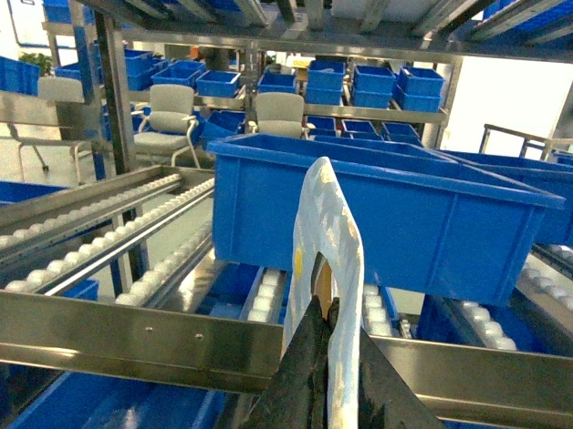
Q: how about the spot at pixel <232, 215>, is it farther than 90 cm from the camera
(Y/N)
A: N
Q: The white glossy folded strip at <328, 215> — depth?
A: About 10.5 cm
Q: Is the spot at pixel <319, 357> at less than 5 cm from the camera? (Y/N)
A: N
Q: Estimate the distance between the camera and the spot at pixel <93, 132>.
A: About 115.6 cm
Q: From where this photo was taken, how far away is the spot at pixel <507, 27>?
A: About 90.4 cm
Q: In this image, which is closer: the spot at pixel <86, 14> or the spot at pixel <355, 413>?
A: The spot at pixel <355, 413>
